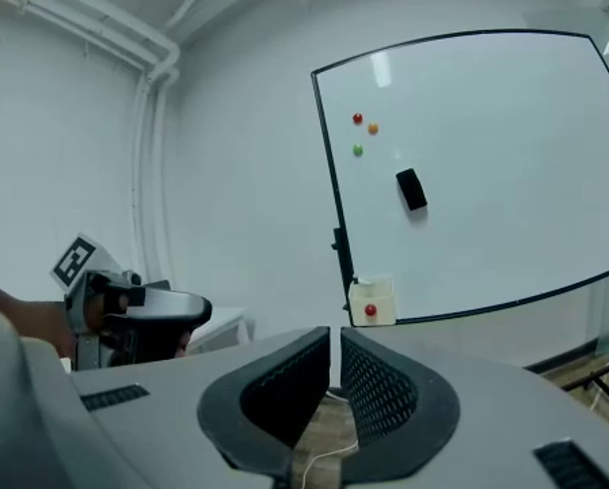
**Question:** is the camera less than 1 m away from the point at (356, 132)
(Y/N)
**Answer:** Y

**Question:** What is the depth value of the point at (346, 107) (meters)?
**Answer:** 0.559 m

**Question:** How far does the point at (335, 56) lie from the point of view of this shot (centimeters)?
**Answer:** 100.4 cm

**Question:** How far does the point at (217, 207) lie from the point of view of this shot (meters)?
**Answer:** 1.459 m

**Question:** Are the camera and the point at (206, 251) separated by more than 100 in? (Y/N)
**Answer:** N

